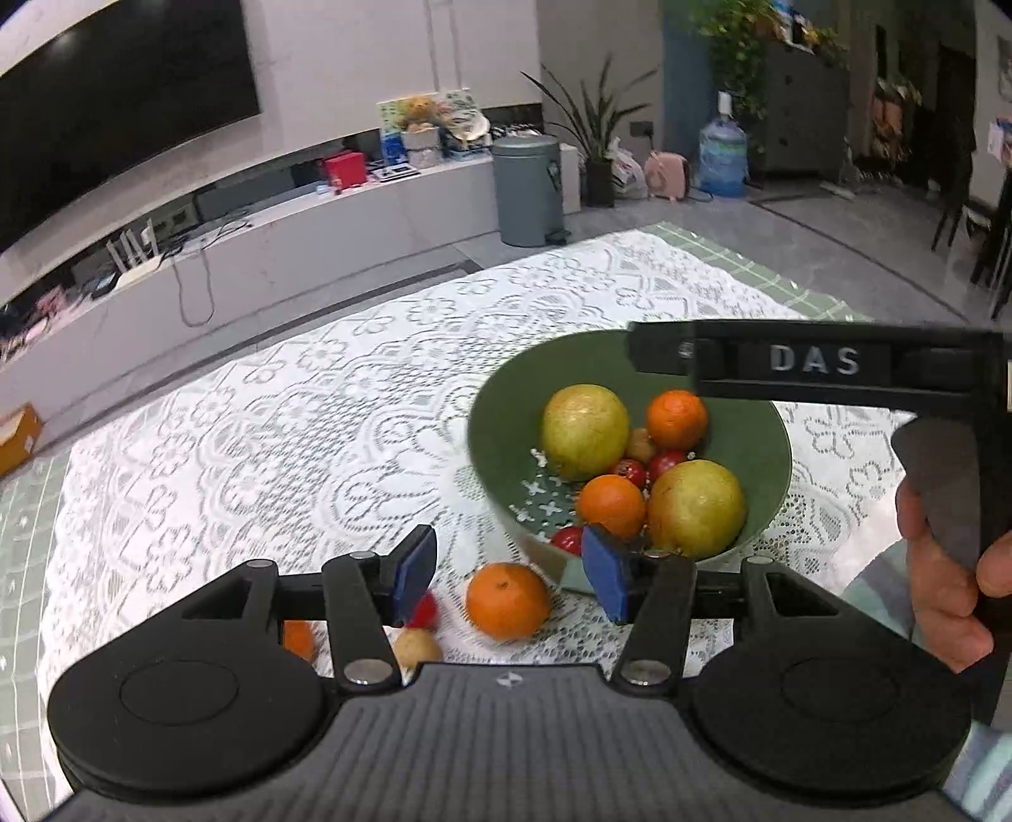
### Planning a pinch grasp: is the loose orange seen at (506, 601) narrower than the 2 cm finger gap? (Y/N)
N

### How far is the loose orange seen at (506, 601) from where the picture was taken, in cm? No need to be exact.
Roughly 25 cm from the viewpoint.

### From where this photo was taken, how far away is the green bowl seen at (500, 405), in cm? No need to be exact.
Somewhere near 32 cm.

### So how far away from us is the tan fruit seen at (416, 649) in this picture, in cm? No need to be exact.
The camera is 24 cm from the tan fruit seen at (416, 649).

